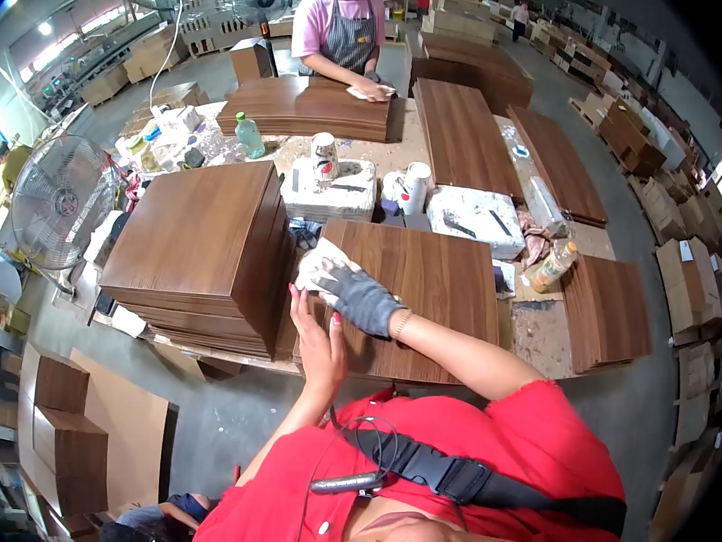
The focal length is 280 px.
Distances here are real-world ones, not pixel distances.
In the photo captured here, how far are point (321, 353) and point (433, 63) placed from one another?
231.5 centimetres

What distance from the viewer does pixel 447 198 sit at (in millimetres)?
764

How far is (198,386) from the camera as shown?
1373 mm

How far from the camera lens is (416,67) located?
67.83 inches

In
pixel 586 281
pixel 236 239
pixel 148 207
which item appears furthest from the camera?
pixel 586 281

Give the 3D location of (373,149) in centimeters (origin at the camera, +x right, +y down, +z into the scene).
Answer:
(5.4, -46.9, 100.7)

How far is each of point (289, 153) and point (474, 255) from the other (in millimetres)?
802

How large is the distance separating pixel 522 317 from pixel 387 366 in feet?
1.665

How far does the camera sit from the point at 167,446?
1124mm

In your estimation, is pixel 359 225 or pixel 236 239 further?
pixel 359 225

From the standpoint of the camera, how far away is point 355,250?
1.860 ft

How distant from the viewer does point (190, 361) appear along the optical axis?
1378 mm

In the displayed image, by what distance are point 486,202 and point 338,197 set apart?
453mm

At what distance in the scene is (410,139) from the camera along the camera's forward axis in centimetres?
104.3

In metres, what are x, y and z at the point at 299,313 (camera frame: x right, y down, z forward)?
(-0.094, 0.065, 0.411)

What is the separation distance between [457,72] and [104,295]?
8.451ft

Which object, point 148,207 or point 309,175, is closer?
point 148,207

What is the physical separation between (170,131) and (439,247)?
1.418 m

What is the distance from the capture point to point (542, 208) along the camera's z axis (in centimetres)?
82.3

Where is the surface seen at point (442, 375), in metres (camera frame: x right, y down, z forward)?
(0.139, 0.176, 0.432)

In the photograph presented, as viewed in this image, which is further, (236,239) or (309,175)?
(309,175)

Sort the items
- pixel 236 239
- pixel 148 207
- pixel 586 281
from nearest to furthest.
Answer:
pixel 236 239
pixel 148 207
pixel 586 281

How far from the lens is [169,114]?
1019 mm
